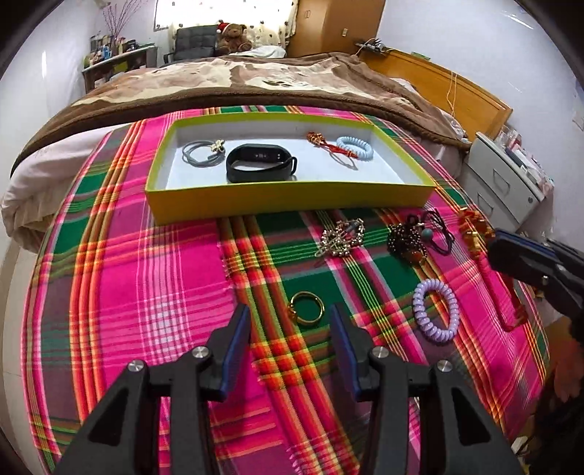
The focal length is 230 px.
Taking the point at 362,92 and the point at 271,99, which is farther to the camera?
the point at 362,92

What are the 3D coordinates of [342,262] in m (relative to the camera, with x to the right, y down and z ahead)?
(0.040, 0.008, 0.163)

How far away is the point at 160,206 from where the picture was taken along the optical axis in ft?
0.462

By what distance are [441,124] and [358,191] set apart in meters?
0.871

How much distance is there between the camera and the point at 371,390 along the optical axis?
63mm

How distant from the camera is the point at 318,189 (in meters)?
0.167

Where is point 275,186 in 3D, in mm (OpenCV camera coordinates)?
(-9, -46, 154)

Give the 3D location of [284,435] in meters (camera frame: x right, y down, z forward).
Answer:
(-0.002, 0.096, 0.089)

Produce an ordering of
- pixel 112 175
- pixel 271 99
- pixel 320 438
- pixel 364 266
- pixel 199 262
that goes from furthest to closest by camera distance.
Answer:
pixel 271 99
pixel 112 175
pixel 364 266
pixel 199 262
pixel 320 438

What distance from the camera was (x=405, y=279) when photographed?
0.533ft

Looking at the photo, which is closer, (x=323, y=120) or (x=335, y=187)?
(x=335, y=187)

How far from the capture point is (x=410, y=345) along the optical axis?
0.424 ft

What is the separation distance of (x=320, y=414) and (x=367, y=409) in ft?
0.096

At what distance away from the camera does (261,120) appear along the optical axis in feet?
0.806

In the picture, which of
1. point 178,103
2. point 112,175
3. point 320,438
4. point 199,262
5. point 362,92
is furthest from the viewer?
point 362,92

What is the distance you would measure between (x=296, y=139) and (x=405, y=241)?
18.9cm

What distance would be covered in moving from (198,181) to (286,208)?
3.51 inches

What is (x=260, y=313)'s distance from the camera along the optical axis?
0.425 feet

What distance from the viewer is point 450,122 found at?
0.838 metres

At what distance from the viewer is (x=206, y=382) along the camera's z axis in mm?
65

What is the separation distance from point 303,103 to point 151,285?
0.530 meters

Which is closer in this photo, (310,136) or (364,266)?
(364,266)

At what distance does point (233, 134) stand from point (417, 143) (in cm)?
35.7
